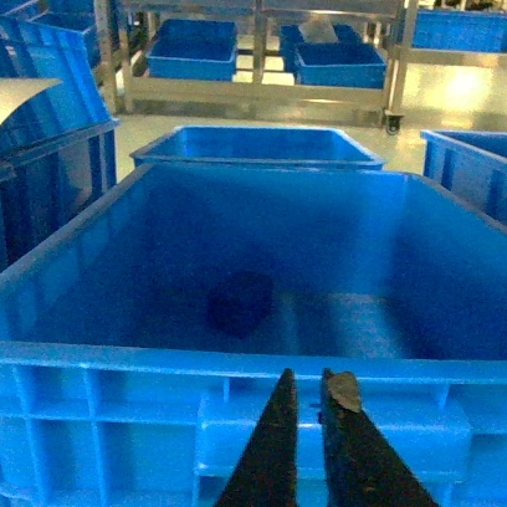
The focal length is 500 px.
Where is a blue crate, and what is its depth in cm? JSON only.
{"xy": [193, 146], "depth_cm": 97.8}
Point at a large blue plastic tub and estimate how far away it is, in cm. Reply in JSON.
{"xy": [112, 406], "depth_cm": 19.7}
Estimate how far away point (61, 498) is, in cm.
21.5
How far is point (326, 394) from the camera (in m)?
0.094
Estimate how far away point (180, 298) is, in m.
0.592
